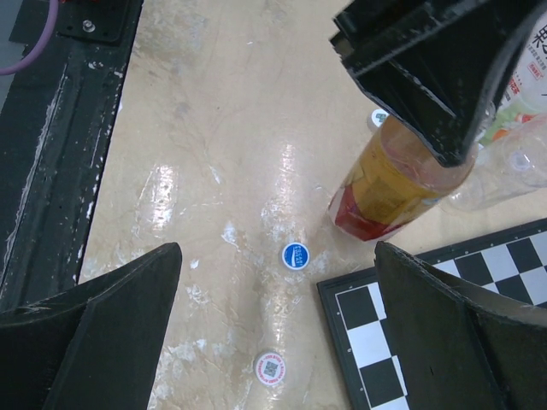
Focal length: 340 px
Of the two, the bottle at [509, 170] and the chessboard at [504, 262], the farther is the chessboard.
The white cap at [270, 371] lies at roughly 312 mm from the camera.
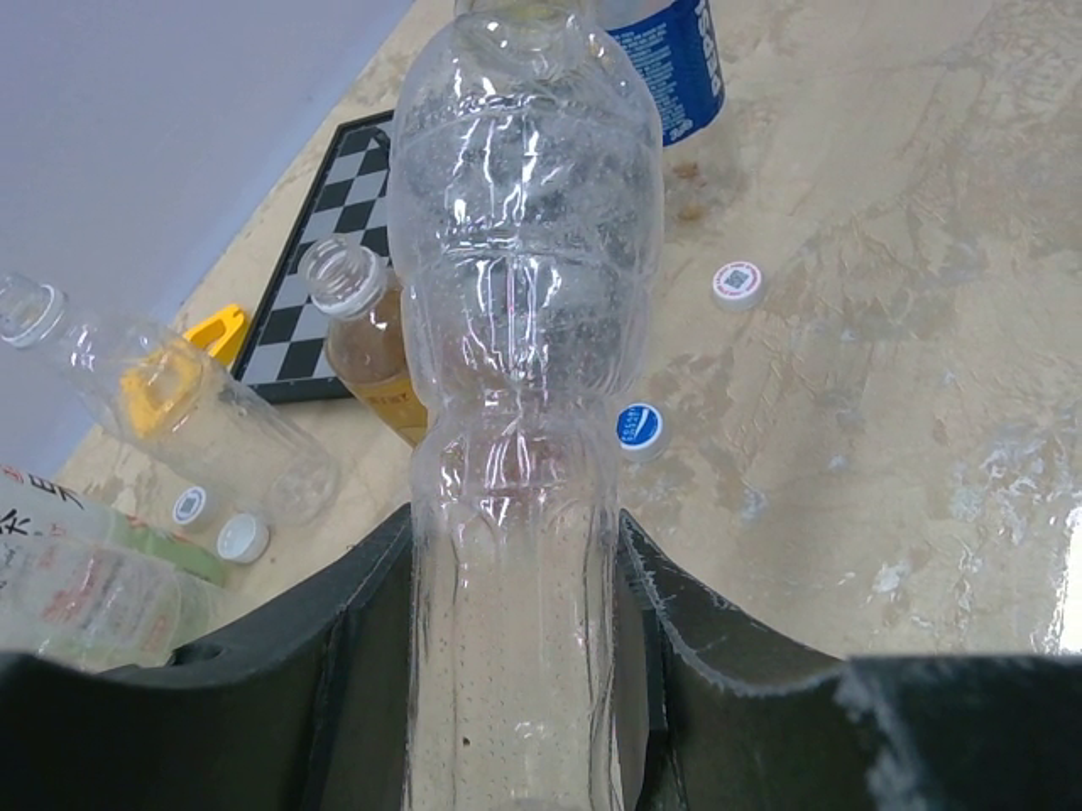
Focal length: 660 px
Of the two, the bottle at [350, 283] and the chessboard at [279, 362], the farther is the chessboard.
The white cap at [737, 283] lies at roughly 389 mm from the camera.
